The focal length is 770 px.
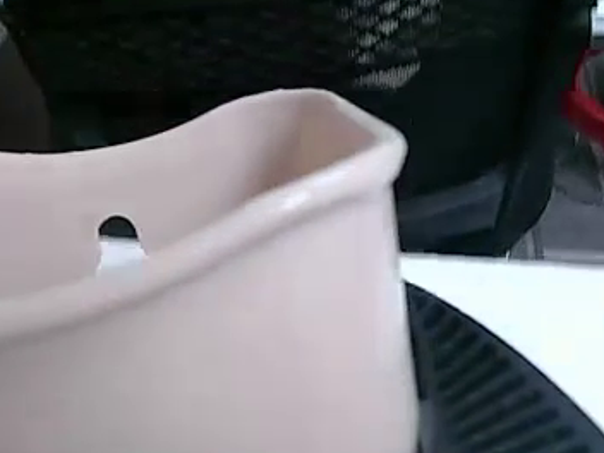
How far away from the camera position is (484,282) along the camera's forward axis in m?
0.315

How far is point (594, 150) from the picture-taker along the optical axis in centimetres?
134.9

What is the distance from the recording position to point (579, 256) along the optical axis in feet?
3.914

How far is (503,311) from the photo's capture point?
0.997 ft

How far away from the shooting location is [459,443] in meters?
0.095

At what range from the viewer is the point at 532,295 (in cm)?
30.8
